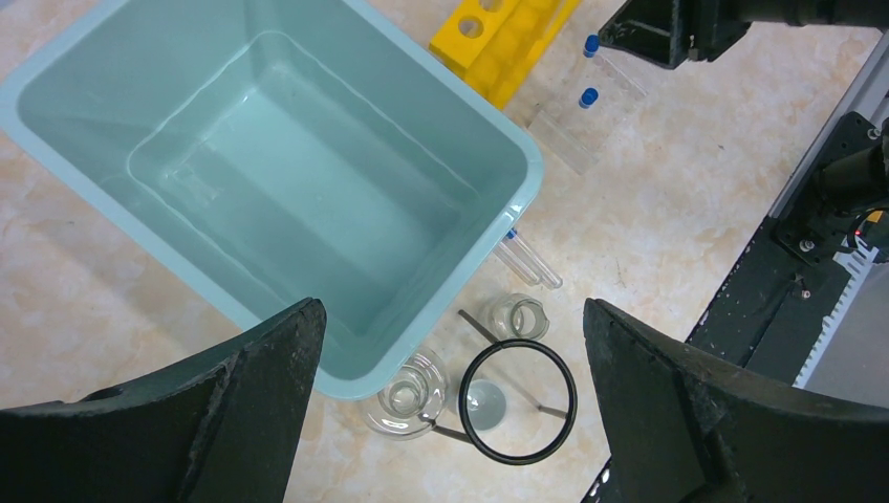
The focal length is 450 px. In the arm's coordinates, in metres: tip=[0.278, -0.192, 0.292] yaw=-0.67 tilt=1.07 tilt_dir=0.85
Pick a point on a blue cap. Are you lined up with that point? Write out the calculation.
Blue cap: at (590, 46)
Going straight down, the gripper lands at: (429, 326)
Error right in the image ≈ 0.145 m
Error up in the image ≈ 0.252 m
Image right, in the arm's axes = (cos(yaw), sin(yaw)) = (cos(-0.67), sin(-0.67)) = (0.784, -0.621)
Image up, in the arm's axes = (-sin(yaw), cos(yaw)) = (0.621, 0.784)
Move = error right × image right + error up × image up = 0.145 × (0.784, -0.621) + 0.252 × (0.621, 0.784) = (0.270, 0.108) m
New position = tip + move = (0.278, -0.192) + (0.270, 0.108) = (0.548, -0.084) m
Distance to move = √(0.270² + 0.108²) = 0.291 m
Lined up (within 0.02 m)? 0.291 ≥ 0.02, so no
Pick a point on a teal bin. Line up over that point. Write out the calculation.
Teal bin: at (254, 125)
Going straight down, the gripper lands at: (429, 326)
Error right in the image ≈ -0.162 m
Error up in the image ≈ 0.191 m
Image right, in the arm's axes = (cos(yaw), sin(yaw)) = (cos(-0.67), sin(-0.67)) = (0.784, -0.621)
Image up, in the arm's axes = (-sin(yaw), cos(yaw)) = (0.621, 0.784)
Move = error right × image right + error up × image up = -0.162 × (0.784, -0.621) + 0.191 × (0.621, 0.784) = (-0.008, 0.250) m
New position = tip + move = (0.278, -0.192) + (-0.008, 0.250) = (0.270, 0.058) m
Distance to move = √((-0.008)² + 0.250²) = 0.250 m
Lined up already (within 0.02 m)? 0.250 ≥ 0.02, so no
